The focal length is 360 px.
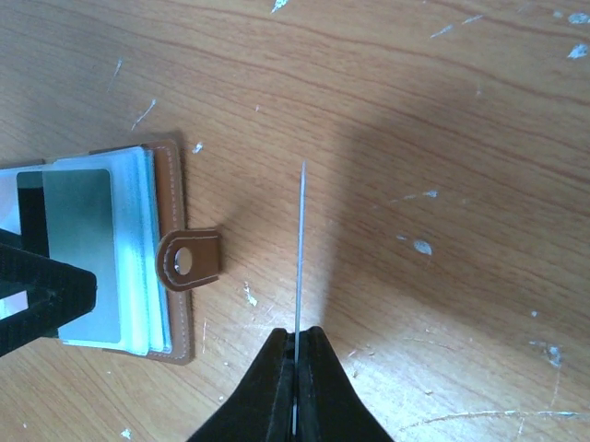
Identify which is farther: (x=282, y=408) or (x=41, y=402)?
(x=41, y=402)

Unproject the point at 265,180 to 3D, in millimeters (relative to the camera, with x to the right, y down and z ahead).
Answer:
(-12, -16, 147)

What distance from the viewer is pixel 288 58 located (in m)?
0.14

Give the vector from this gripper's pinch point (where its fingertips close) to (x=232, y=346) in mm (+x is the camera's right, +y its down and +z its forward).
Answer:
(-29, 23, 62)

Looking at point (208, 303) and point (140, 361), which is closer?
point (208, 303)

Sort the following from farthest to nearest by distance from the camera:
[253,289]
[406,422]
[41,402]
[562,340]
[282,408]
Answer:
1. [41,402]
2. [253,289]
3. [406,422]
4. [562,340]
5. [282,408]

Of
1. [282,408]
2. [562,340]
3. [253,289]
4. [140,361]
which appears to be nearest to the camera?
[282,408]

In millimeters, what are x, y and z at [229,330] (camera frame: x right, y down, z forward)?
(-29, 49, 158)

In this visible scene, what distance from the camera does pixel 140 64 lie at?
17.4cm

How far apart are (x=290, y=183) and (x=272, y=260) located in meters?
0.03

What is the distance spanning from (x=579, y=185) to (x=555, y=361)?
5.3cm

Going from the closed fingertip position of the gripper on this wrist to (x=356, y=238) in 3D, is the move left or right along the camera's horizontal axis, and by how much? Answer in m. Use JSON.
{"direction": "right", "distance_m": 0.021}

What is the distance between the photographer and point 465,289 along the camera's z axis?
0.12 meters

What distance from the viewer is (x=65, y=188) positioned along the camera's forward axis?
17.4 centimetres

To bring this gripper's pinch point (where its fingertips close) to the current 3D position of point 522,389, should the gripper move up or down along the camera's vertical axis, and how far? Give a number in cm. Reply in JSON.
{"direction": "down", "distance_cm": 2.0}

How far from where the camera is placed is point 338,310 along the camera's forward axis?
0.446 ft

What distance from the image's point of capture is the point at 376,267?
12.9 centimetres

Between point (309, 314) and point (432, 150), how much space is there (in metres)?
0.08

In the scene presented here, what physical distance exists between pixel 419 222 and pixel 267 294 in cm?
6.7

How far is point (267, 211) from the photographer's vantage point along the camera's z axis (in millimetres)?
147

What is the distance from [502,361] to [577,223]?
0.157ft

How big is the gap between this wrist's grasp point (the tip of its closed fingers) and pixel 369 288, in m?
0.04

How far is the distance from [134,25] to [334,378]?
186mm

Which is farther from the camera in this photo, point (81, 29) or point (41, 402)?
point (41, 402)

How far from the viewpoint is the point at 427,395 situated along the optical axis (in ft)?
0.41

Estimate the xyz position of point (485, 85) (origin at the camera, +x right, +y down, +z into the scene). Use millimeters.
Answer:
(60, -42, 112)

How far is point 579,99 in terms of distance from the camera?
0.10 meters
